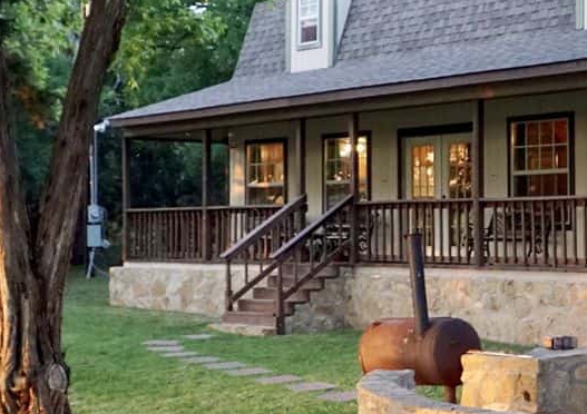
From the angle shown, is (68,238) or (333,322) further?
(333,322)

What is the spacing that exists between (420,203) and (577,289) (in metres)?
2.80

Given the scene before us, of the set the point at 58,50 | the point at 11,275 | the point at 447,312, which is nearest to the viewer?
the point at 11,275

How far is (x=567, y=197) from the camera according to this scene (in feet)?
44.6

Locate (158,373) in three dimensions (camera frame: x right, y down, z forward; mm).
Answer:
(-1383, 1711, 12488)

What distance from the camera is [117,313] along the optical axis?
1944 cm

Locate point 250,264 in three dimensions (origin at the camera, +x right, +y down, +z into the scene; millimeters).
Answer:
(-664, 880, 18578)

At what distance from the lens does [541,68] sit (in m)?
13.2

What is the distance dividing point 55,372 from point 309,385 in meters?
6.51

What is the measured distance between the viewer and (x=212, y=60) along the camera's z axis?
29.1 m

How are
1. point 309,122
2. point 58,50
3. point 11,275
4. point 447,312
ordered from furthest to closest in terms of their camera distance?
point 58,50, point 309,122, point 447,312, point 11,275

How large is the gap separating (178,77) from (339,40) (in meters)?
9.63

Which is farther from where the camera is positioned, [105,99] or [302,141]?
[105,99]

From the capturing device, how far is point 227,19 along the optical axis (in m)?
29.2

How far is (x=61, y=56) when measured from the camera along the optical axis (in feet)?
96.2

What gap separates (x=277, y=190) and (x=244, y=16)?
33.2 ft

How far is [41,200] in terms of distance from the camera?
5.21 meters

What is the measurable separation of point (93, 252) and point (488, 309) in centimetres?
1526

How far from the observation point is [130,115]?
66.4ft

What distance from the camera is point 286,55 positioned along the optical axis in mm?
21265

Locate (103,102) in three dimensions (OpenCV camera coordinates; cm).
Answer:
(-469, -257, 2999)

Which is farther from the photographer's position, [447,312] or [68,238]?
[447,312]

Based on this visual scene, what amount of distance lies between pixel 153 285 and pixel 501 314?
7.57 metres
